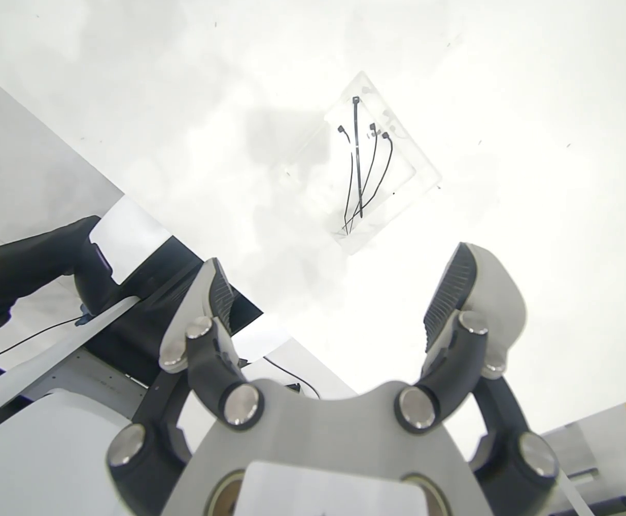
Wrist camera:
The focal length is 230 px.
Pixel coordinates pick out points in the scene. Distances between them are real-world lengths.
Q: Tell me the distance between the spot at pixel x=589, y=385 and the spot at pixel x=94, y=40.
A: 0.65 meters
Q: whether the spot at pixel x=405, y=59 is farther from the viewer than the spot at pixel x=248, y=311
A: No
Q: Looking at this photo, what's the depth of the spot at pixel x=94, y=40?
A: 0.17 meters
Q: Of the spot at pixel x=551, y=398 and the spot at pixel x=81, y=261, is the latter farther from the camera?
A: Yes
Q: What distance is the spot at pixel x=589, y=385 from the camera at?
A: 0.30 meters
Q: Camera-to-spot at pixel x=404, y=343 range?
A: 0.29 meters
